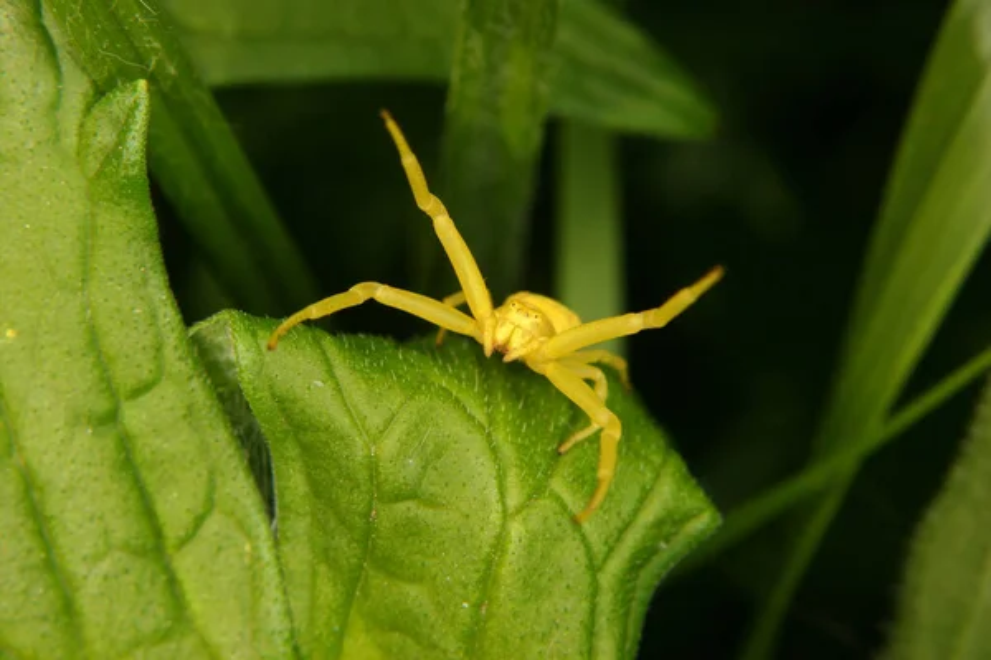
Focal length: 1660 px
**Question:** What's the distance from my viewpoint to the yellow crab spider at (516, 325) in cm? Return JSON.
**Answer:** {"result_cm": 6.9}

